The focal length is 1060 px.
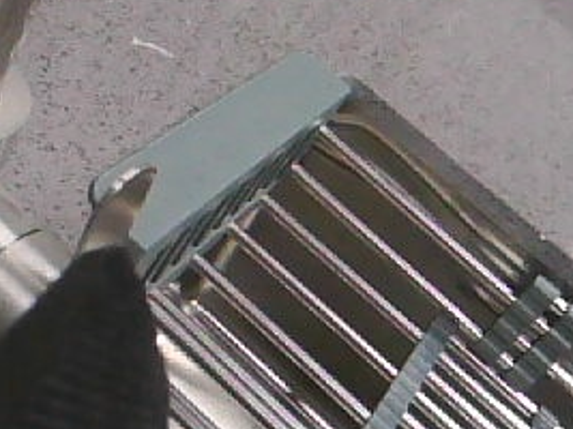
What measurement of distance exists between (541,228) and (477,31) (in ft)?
0.547

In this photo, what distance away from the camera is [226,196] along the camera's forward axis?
1.510 feet

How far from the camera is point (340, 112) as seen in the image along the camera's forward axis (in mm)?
486

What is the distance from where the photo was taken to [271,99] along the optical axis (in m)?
0.491

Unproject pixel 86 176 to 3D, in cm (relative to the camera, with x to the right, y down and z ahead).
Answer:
(-8.3, -1.6, 45.0)

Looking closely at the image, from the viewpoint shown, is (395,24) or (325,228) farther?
(395,24)

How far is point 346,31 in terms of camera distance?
61.7 cm

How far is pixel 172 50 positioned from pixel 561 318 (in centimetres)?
23.0

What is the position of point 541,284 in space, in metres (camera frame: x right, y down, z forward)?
(0.119, 0.032, 0.499)

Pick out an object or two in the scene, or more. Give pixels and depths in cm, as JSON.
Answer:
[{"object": "drying rack", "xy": [417, 387], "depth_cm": 46.3}]

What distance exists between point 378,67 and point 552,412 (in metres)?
0.220

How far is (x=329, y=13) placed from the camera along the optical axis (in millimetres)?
621

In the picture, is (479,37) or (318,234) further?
(479,37)

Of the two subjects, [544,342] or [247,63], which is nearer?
[544,342]

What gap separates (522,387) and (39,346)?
16.59 inches

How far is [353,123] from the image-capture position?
48.4cm

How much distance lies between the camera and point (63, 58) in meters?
0.485

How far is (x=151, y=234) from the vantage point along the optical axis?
0.429 m
